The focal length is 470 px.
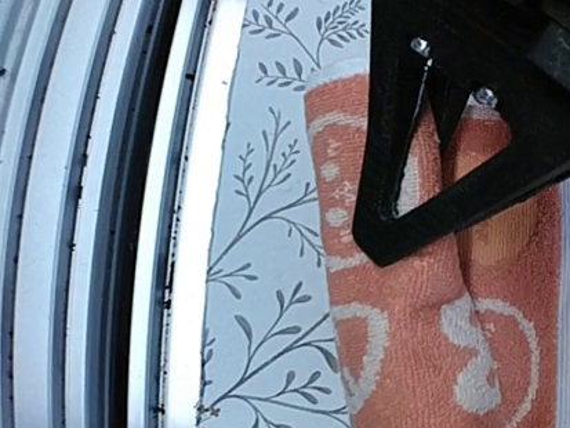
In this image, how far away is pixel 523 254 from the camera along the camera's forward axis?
15.4 cm

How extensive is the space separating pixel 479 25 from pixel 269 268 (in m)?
0.114

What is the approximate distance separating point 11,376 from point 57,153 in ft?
0.332

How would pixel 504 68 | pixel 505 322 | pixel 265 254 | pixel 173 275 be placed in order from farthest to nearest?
pixel 173 275
pixel 265 254
pixel 505 322
pixel 504 68

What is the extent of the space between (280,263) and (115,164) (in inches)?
3.27

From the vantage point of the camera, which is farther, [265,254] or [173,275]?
[173,275]

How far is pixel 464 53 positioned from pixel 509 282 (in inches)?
3.60

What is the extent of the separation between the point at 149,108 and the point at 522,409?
0.200m

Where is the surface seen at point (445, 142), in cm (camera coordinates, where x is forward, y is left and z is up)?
(14.3, -5.1, 2.3)

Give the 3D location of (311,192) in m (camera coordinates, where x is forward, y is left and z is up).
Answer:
(0.177, -0.010, 0.008)

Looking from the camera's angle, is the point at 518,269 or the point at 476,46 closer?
the point at 476,46

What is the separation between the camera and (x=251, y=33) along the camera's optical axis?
0.187 metres

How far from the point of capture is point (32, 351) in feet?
0.587

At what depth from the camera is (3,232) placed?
186 millimetres

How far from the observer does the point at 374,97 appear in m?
0.122

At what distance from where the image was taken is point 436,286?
0.128m

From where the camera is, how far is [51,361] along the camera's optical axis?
0.584 ft

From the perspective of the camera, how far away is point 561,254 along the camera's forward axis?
15.6 centimetres

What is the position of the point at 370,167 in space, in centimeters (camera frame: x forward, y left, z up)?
(13.1, -2.4, 1.3)

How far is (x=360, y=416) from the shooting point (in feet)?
0.428

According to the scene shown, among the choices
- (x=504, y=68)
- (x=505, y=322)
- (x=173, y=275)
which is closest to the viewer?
(x=504, y=68)

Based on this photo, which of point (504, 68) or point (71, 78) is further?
point (71, 78)

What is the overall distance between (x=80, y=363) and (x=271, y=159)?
11.5 cm
